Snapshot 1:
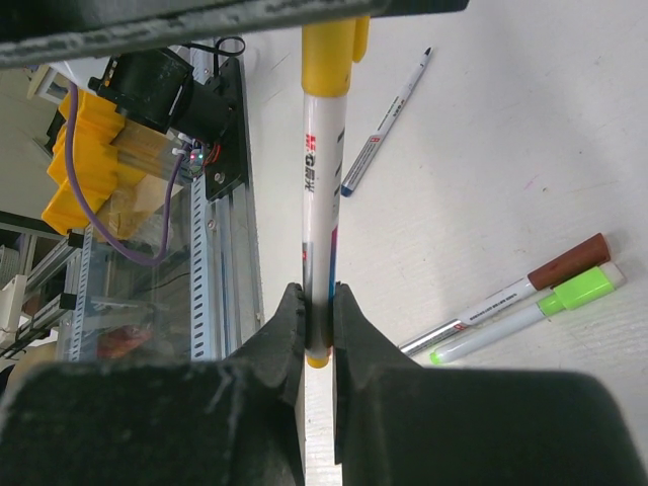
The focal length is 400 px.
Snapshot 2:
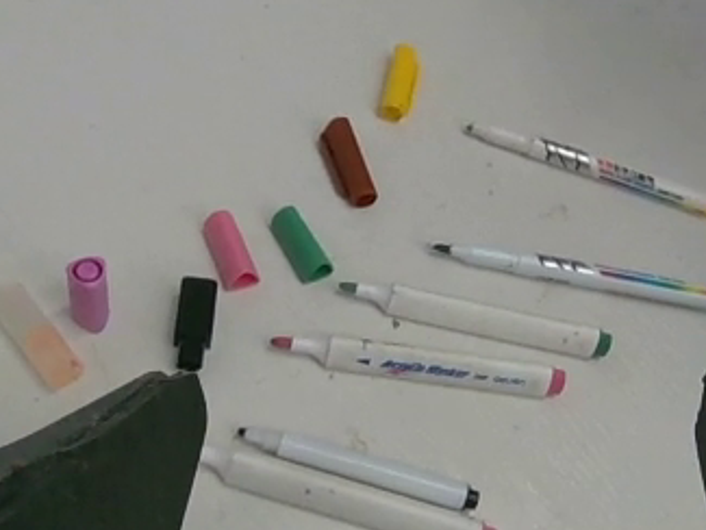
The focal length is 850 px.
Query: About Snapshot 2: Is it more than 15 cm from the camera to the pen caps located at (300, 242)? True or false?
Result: true
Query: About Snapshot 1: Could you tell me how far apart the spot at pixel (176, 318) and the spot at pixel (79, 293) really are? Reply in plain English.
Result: About 34.9 cm apart.
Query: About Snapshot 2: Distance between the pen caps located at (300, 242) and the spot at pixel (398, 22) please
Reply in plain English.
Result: That's roughly 15.4 cm.
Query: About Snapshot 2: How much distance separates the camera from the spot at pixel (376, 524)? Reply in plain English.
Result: I'd say 28.1 cm.
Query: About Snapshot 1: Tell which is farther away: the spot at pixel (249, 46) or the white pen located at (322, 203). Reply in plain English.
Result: Probably the spot at pixel (249, 46).
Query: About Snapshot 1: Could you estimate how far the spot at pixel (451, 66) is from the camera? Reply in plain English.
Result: I'd say 29.7 cm.
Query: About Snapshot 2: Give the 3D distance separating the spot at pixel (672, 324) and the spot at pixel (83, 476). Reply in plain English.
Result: Approximately 30.4 cm.
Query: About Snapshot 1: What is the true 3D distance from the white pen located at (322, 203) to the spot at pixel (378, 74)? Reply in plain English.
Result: approx 28.3 cm
